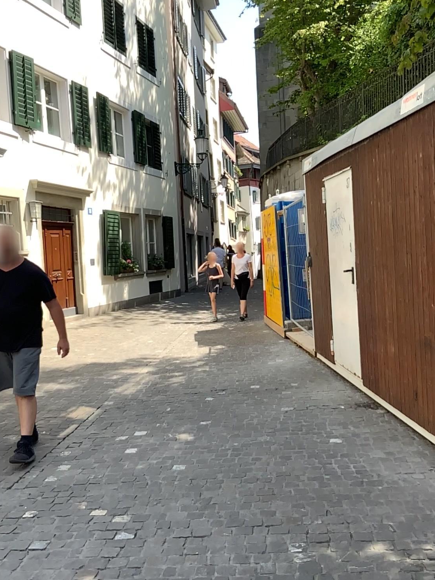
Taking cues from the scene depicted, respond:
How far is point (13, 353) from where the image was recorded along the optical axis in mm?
4946

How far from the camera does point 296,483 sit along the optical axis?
13.0ft

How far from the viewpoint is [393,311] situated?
4.89 m

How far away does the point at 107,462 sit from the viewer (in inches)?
180

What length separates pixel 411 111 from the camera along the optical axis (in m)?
4.15

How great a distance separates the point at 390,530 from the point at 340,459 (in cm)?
110

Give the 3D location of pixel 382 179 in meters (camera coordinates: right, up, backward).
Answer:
(1.26, 0.84, -4.85)

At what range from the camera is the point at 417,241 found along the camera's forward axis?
4.43 metres

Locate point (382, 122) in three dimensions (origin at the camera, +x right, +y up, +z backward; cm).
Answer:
(115, 116, -445)

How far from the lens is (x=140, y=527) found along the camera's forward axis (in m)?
3.48

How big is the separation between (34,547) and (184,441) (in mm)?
1793

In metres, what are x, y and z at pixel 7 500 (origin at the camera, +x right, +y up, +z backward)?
(-1.35, -1.35, -4.00)

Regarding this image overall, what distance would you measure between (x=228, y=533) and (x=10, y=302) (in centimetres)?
257

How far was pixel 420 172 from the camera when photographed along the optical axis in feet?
14.1

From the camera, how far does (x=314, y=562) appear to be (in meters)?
2.94
